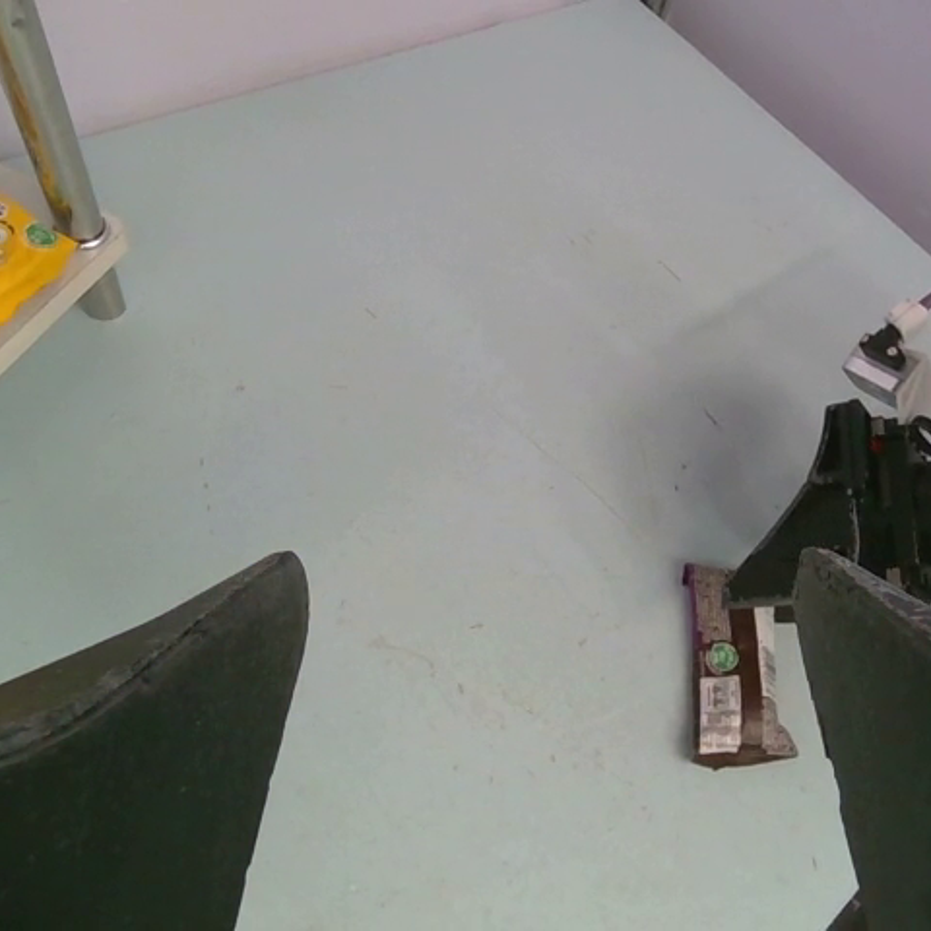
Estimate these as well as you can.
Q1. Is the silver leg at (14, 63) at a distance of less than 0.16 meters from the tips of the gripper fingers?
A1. No

